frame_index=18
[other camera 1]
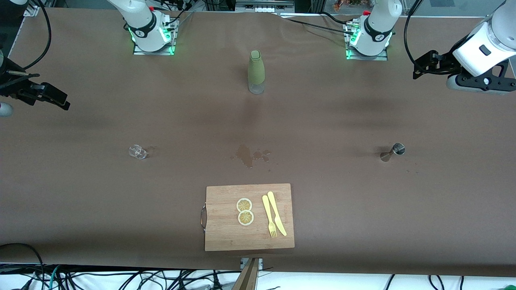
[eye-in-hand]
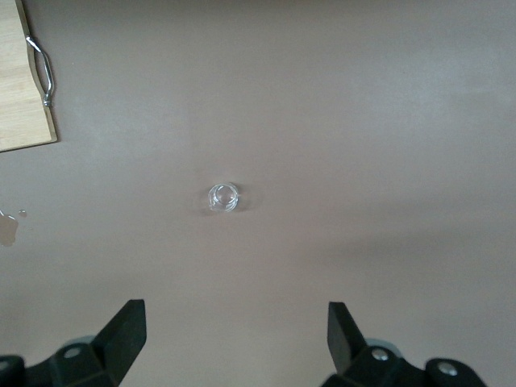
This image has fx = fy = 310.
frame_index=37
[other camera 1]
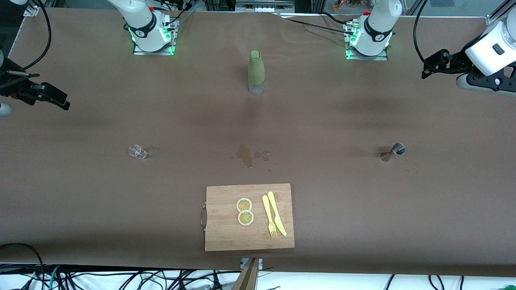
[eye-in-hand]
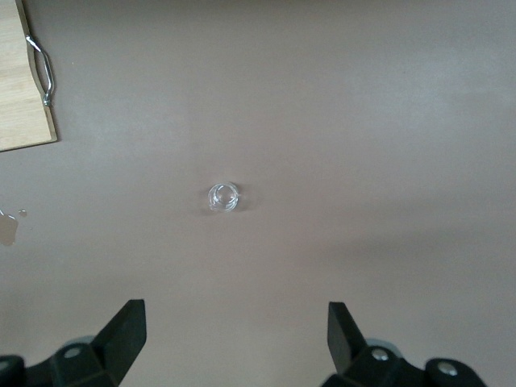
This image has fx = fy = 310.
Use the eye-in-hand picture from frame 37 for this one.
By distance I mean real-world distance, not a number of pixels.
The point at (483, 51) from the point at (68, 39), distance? about 0.718m
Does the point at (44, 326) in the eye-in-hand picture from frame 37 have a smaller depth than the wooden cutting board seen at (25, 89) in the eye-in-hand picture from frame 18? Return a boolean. false
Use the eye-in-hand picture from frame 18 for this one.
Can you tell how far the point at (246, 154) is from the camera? about 0.559m
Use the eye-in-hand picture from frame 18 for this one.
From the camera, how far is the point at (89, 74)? about 0.538m
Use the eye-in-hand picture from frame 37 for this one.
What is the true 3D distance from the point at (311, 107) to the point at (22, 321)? about 0.683m
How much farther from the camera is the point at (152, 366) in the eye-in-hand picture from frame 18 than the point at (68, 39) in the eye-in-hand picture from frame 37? 0.087m
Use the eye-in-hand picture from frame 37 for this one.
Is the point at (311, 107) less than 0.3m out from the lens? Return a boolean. false
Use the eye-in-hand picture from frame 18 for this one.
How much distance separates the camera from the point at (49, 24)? about 0.527m
